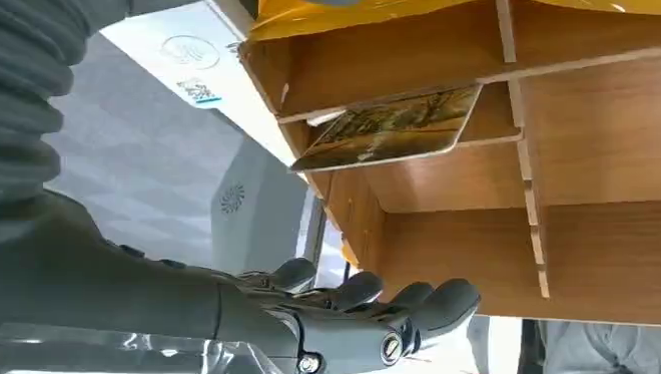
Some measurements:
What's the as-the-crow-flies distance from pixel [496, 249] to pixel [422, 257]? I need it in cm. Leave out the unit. 4.3
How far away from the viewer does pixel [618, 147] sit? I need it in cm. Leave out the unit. 19.7
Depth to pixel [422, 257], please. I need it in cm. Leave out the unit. 25.7
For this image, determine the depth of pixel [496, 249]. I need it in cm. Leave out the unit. 23.8
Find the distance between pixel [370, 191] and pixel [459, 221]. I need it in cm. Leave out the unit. 5.6
